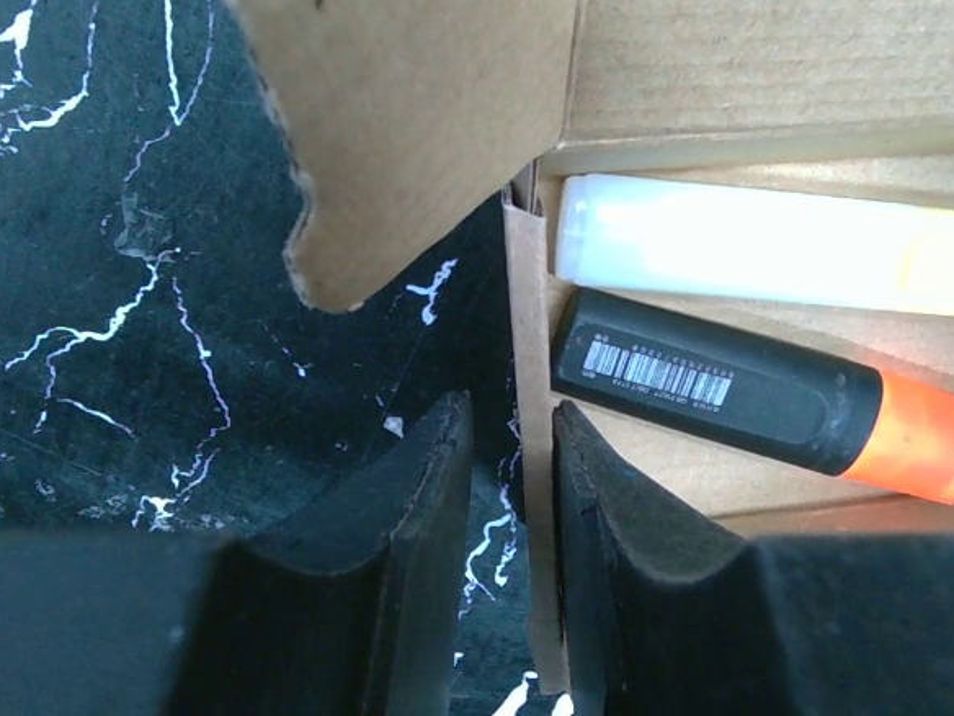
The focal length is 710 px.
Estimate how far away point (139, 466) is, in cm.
16.7
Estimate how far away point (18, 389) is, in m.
0.159
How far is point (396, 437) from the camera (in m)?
0.170
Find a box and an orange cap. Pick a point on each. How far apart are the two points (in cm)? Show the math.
Box: pixel (745, 58), depth ~ 14.2 cm
Orange cap: pixel (927, 453), depth ~ 15.8 cm
Gap in the image plane ~ 9.5 cm
Depth gap = 15.8 - 14.2 = 1.6 cm
Total distance = sqrt(gap in the image plane**2 + depth gap**2) = sqrt(9.5**2 + 1.6**2) = 9.6 cm
